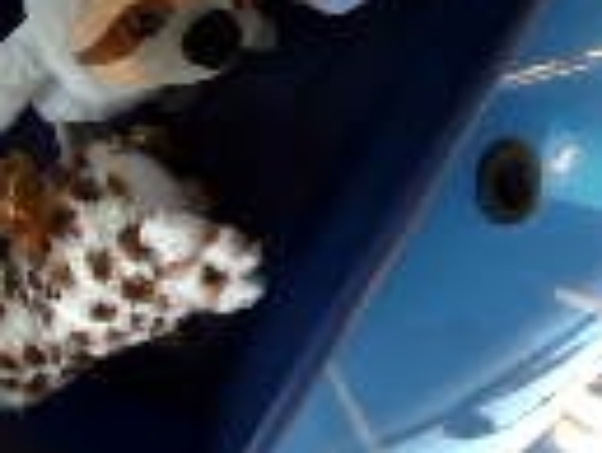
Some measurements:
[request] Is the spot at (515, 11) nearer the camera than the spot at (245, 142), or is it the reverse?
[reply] the spot at (515, 11)
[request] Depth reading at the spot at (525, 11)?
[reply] 0.126 m
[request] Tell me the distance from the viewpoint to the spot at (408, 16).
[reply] 0.211 m
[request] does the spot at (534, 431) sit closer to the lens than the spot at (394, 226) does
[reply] nope
